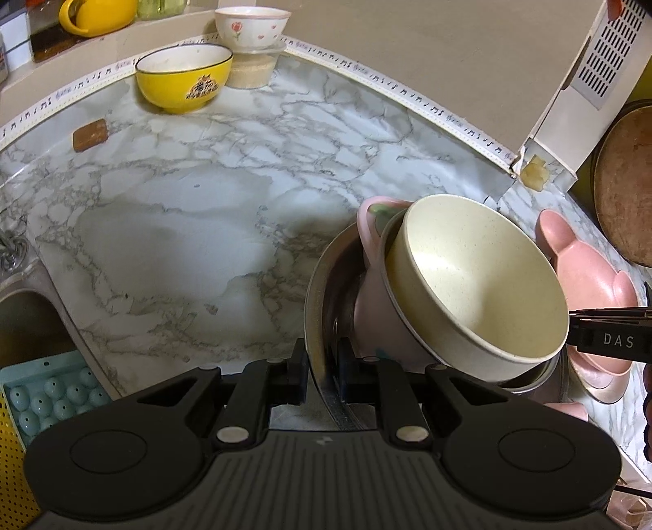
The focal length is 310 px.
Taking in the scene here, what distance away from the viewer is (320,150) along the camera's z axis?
34.0 cm

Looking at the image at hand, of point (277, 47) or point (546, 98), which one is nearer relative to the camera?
point (546, 98)

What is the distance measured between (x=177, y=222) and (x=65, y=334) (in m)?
0.14

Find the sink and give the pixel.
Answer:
(24, 321)

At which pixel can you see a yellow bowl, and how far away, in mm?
(183, 79), 271 mm

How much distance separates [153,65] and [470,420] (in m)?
0.48

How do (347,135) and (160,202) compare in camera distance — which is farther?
(347,135)

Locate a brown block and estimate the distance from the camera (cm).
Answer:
[90, 135], 26.7 cm

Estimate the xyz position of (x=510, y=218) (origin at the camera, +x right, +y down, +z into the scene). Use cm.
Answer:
(25.2, -6.5, 36.1)

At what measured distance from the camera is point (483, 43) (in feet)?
0.83

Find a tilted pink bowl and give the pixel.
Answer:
[369, 221]

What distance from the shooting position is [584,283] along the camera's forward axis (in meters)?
0.28

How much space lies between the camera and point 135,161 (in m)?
0.27

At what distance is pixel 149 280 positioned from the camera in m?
0.21

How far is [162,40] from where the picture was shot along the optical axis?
0.31 metres

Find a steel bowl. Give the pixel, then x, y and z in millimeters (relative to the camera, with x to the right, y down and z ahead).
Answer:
(317, 294), at (-4, 14, 144)

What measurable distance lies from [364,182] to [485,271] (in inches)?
7.27

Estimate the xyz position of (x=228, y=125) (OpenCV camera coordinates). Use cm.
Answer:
(-12.0, -17.3, 33.6)

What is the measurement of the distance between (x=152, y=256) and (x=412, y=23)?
0.39 meters

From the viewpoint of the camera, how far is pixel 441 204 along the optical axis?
6.20 inches

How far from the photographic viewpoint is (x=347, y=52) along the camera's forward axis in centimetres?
36.6

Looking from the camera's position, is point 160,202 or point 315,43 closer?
point 160,202

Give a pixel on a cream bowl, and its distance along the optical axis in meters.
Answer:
[477,280], 0.174 meters
